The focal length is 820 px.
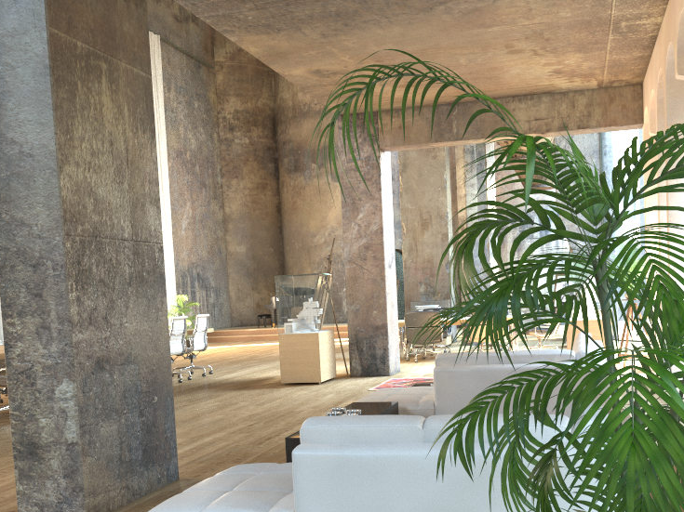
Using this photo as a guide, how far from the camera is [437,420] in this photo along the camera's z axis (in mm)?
3210

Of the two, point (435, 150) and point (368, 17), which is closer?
point (368, 17)

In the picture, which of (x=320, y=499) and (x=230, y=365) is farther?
(x=230, y=365)

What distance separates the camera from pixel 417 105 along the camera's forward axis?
1186cm

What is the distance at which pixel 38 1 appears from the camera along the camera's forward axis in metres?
4.71

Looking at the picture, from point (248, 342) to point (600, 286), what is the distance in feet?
72.1

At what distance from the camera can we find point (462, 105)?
11.8 metres

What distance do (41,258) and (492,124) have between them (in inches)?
320

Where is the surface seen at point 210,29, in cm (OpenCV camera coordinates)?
(-421, -725, 2776)

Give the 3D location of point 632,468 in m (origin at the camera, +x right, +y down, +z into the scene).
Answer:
(0.57, 0.42, 1.55)

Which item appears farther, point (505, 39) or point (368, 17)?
point (505, 39)

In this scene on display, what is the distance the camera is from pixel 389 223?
12447mm

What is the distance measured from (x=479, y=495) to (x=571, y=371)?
53.9 inches

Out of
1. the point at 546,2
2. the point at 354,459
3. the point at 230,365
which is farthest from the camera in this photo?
the point at 230,365

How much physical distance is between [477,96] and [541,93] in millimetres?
9936

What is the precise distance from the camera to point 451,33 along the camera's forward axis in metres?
8.69

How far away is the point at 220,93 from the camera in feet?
91.3

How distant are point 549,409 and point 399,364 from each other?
258 inches

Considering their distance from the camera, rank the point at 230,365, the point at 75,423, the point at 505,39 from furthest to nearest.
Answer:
the point at 230,365
the point at 505,39
the point at 75,423

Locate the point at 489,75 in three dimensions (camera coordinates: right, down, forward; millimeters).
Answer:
(1828, -2216, 10400)

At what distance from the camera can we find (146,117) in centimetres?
564

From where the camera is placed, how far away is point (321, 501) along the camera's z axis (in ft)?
10.4

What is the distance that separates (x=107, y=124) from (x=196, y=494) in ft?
8.36
